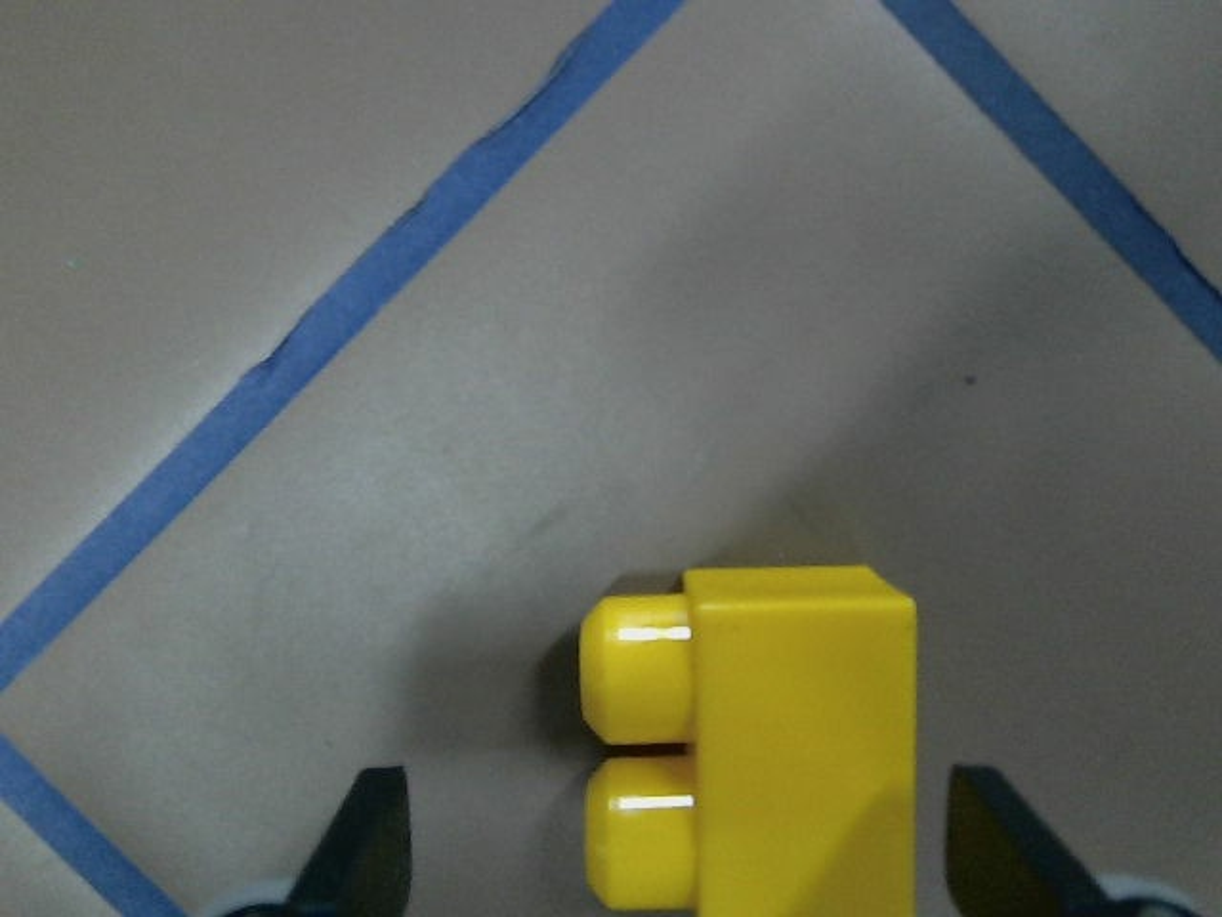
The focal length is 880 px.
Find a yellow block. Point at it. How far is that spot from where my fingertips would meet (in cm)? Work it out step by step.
Where the fingertips would meet: pixel (684, 778), depth ≈ 16.0 cm
Yellow block: pixel (774, 669), depth ≈ 14.8 cm
Forward = object depth - fingertip depth = 14.8 - 16.0 = -1.2 cm
Right of the fingertips ≈ 1.4 cm
Down from the fingertips ≈ -2.3 cm
Total distance = sqrt(forward^2 + right^2 + down^2) = sqrt((-1.2)^2 + 1.4^2 + (-2.3)^2) = 2.9 cm
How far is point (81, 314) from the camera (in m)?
0.17
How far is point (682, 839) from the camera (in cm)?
15.2
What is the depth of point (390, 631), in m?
0.18
